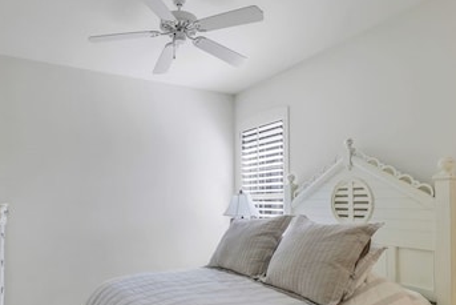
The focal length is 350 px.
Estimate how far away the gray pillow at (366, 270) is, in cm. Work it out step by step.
Endpoints: (379, 247), (343, 300)
Actual span: about 38.0 cm
Span in the image = sqrt((379 - 343)^2 + (300 - 247)^2) = 64 px
Depth = focal length * actual span / span in the image = 350 * 38.0 / 64 = 207.8 cm
